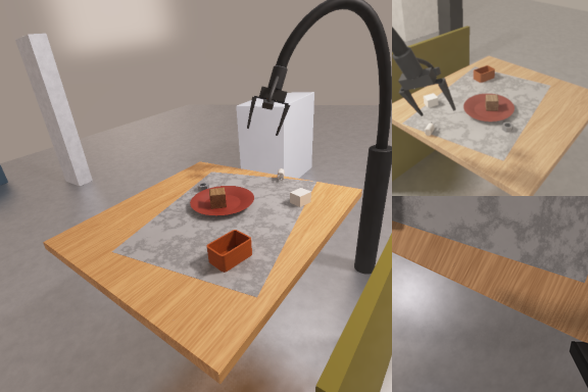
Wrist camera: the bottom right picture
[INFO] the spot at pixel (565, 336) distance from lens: 1149 mm.
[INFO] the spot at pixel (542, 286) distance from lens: 309 mm.
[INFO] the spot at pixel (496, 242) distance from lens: 272 mm.
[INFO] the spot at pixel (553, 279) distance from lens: 313 mm.
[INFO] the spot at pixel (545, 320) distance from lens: 325 mm.
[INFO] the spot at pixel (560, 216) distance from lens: 294 mm.
